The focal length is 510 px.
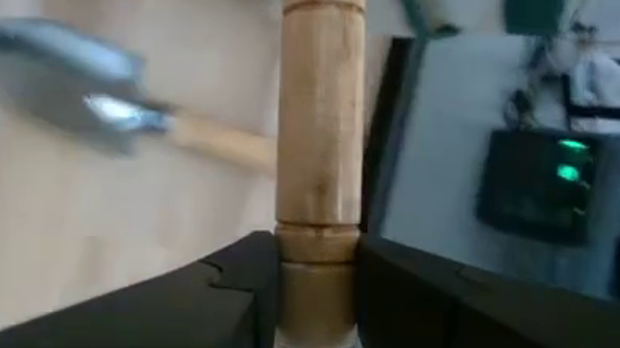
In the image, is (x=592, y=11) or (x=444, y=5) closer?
(x=444, y=5)

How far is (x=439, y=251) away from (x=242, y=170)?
93.13 inches

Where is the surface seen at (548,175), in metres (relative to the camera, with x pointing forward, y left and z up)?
(2.614, -1.164, -0.007)

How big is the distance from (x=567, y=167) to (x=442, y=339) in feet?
9.19

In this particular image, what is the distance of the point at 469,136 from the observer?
256.6 centimetres

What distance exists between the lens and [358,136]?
98 mm

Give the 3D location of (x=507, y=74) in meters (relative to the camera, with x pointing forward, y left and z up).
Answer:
(2.801, -1.039, 0.528)

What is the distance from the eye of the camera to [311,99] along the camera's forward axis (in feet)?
0.30

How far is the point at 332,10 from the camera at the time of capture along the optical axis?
93mm

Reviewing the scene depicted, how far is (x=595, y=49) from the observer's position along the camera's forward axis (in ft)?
11.15

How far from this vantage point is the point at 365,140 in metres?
0.35

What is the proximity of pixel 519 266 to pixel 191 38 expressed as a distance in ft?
10.59

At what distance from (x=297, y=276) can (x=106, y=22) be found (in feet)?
0.51

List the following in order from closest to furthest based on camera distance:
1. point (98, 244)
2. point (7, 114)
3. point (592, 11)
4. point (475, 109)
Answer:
point (7, 114), point (98, 244), point (475, 109), point (592, 11)

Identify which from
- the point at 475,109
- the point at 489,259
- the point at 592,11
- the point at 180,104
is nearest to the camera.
the point at 180,104

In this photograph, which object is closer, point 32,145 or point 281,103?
point 281,103

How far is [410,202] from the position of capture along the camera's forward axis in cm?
223.4

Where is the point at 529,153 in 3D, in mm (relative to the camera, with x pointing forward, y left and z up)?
(2673, -1098, 104)

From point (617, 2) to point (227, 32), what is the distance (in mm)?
4163

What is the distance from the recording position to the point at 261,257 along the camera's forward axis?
7.9cm

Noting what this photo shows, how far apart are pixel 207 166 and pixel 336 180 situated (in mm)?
166

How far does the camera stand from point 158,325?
4.5 centimetres

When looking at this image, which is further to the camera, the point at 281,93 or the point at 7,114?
the point at 7,114
